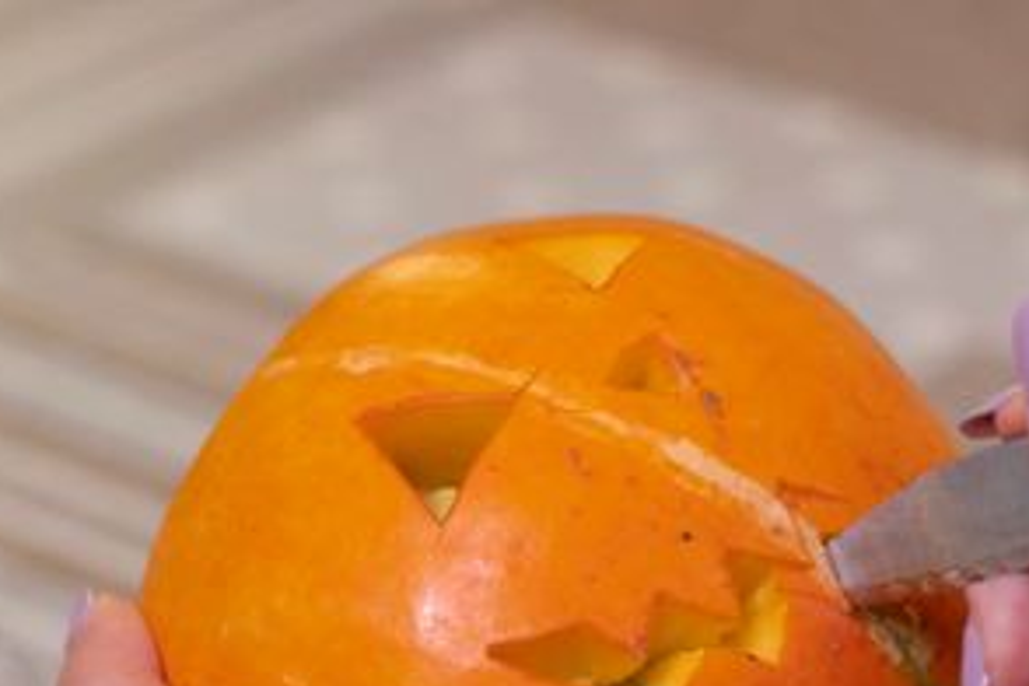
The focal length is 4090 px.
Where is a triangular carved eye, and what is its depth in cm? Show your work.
Pixel: (435, 442)
Edge pixels: (386, 456), (509, 414)
Size in the image = √((509 − 386)² + (456 − 414)²) = 130 px
Actual size ≈ 1.8 cm
Depth = focal length × actual size ÷ size in the image = 4090 × 1.8 ÷ 130 = 56.6 cm
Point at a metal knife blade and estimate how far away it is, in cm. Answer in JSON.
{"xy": [978, 516], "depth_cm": 53.7}
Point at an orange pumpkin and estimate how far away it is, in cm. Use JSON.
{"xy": [572, 589], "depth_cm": 55.8}
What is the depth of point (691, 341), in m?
0.583
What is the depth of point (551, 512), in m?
0.561
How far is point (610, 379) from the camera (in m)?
0.577
